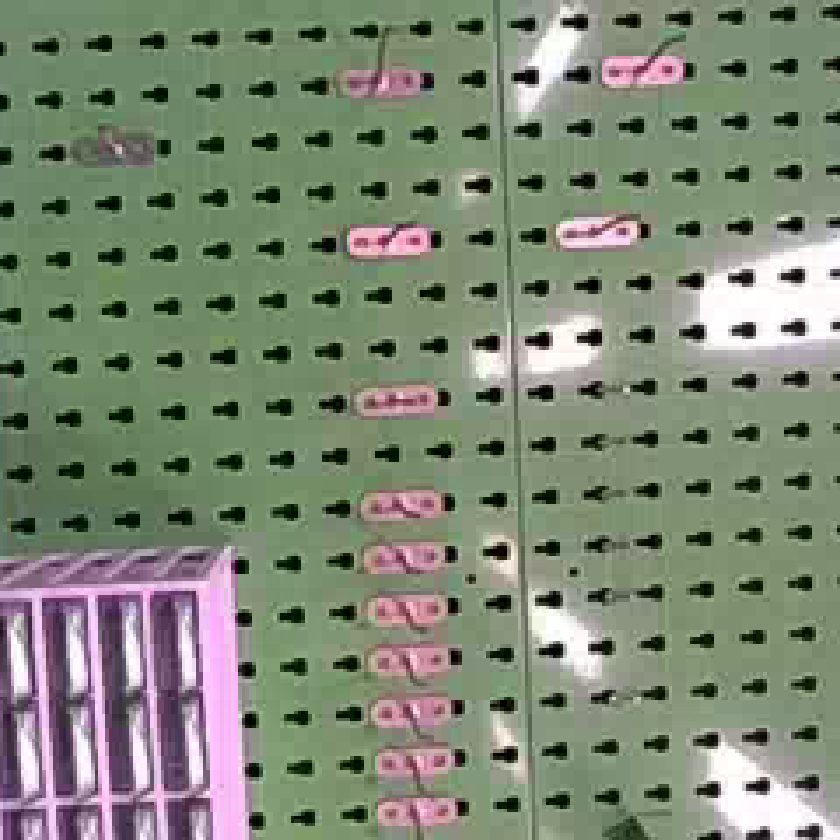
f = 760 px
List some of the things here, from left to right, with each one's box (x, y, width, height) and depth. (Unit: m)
1. pink pegboard hook: [336, 66, 88, 32], 0.699 m
2. pink pegboard hook: [346, 224, 88, 38], 0.701 m
3. pink pegboard hook: [354, 385, 87, 35], 0.710 m
4. pink pegboard hook: [360, 490, 84, 32], 0.713 m
5. pink pegboard hook: [364, 542, 80, 32], 0.714 m
6. pink pegboard hook: [368, 644, 84, 42], 0.717 m
7. pink pegboard hook: [368, 595, 80, 39], 0.716 m
8. pink pegboard hook: [371, 696, 84, 42], 0.720 m
9. pink pegboard hook: [374, 746, 84, 34], 0.722 m
10. pink pegboard hook: [556, 214, 88, 38], 0.707 m
11. pink pegboard hook: [602, 56, 84, 35], 0.701 m

